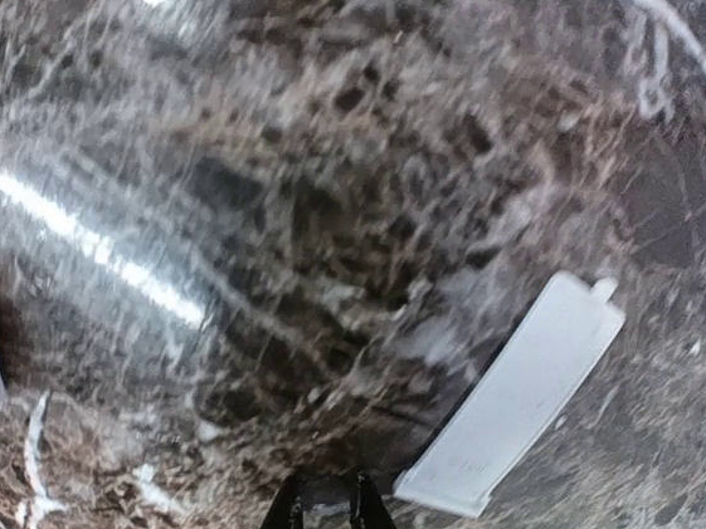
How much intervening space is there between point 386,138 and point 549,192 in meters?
0.03

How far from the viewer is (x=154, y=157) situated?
0.07m

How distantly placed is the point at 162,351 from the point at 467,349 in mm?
61

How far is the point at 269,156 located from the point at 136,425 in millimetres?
67

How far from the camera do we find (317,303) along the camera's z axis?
0.08m

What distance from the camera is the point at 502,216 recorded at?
76 mm

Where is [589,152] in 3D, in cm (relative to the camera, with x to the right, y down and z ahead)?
(4.6, -2.2, 7.3)

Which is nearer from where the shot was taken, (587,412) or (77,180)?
(77,180)

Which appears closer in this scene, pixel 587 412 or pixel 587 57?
pixel 587 57

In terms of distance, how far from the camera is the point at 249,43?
64 mm

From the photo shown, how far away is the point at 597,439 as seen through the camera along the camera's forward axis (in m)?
0.10

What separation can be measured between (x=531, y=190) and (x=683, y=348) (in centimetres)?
6.7

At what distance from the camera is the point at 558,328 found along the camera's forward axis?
84 millimetres

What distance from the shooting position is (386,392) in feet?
0.28

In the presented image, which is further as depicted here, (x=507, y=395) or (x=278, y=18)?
(x=507, y=395)

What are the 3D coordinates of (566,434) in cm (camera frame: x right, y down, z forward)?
(5.4, 4.2, 9.4)

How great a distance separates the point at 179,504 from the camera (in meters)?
0.09

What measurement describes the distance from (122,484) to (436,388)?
8.3cm

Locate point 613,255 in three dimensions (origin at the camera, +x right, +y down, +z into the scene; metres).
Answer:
(0.055, -0.002, 0.080)

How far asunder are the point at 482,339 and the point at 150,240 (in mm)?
67

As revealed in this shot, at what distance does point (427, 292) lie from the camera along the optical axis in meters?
0.08
